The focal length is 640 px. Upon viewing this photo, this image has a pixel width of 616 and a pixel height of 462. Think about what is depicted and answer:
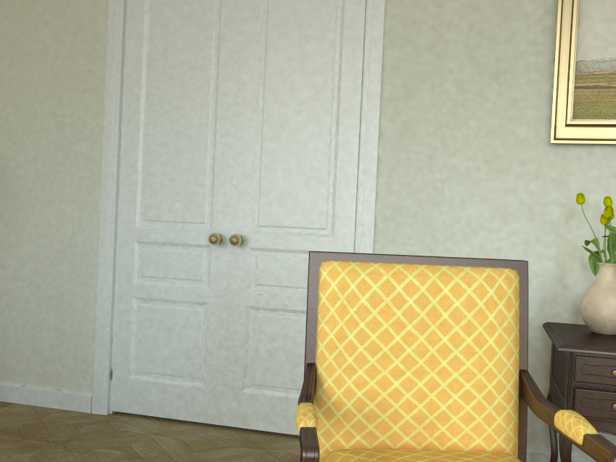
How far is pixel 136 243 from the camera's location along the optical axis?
3.76m

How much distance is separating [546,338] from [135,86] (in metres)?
2.64

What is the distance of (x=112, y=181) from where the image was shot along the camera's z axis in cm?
377

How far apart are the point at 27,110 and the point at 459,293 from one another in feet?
10.2

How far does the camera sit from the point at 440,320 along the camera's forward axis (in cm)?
185

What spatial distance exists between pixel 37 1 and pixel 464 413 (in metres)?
3.51

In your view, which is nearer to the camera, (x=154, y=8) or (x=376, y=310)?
(x=376, y=310)

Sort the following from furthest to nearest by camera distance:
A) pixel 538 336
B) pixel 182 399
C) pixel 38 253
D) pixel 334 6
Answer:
pixel 38 253 → pixel 182 399 → pixel 334 6 → pixel 538 336

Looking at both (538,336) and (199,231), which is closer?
(538,336)

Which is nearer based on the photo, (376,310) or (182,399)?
(376,310)

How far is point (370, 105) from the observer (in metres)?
3.36

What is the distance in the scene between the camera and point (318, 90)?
11.4ft

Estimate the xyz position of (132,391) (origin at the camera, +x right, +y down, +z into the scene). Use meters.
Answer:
(-1.02, 0.93, 3.76)

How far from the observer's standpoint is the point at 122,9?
3.75m

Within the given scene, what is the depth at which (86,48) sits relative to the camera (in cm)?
383

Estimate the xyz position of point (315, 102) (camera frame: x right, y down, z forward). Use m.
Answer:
(0.04, -0.69, 3.47)

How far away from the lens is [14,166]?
156 inches

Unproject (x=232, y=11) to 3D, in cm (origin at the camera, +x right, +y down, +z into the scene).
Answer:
(-42, -122, 360)

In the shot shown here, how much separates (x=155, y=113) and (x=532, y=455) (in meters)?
2.73

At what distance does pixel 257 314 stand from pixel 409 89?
1.46 m

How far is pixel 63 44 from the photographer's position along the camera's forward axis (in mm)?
3875

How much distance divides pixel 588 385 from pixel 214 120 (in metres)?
2.35

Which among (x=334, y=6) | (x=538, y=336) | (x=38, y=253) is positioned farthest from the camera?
(x=38, y=253)
